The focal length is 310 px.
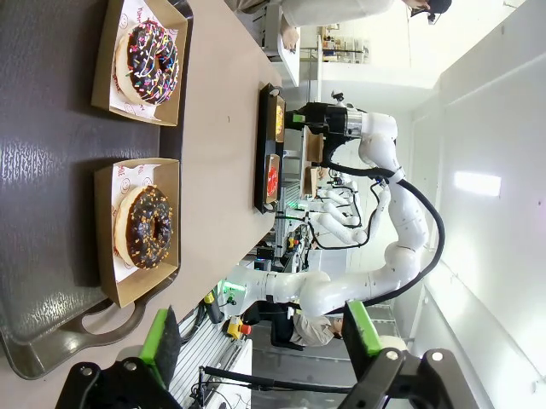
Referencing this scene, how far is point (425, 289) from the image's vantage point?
153.13 inches

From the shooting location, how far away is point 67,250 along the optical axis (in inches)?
9.27

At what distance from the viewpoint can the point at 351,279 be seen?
0.982m

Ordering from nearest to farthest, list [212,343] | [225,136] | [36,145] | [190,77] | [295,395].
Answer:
1. [36,145]
2. [190,77]
3. [225,136]
4. [212,343]
5. [295,395]

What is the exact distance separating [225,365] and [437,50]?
4.695 metres

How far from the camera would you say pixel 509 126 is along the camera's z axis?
6.688 ft

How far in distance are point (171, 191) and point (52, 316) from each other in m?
0.209

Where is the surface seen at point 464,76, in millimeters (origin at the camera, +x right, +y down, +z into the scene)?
(2195, -1518, 2832)

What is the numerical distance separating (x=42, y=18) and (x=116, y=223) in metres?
0.208

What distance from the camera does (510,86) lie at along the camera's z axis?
1.948 metres

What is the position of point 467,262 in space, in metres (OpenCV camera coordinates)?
(2.053, 0.563, 2.773)

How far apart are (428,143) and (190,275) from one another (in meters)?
4.488

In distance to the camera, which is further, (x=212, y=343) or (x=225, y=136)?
(x=212, y=343)

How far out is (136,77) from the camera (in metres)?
0.259

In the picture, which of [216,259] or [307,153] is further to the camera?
[307,153]

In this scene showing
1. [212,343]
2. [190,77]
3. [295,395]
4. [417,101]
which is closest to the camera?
[190,77]

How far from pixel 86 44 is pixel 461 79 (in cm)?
388.0

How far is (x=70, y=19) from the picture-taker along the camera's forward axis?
0.192 meters

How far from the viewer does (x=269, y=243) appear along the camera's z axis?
270.5 cm

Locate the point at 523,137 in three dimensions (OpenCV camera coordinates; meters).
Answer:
(2.009, -0.570, 1.846)

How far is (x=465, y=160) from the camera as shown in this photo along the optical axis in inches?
116.34

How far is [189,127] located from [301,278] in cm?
77.0
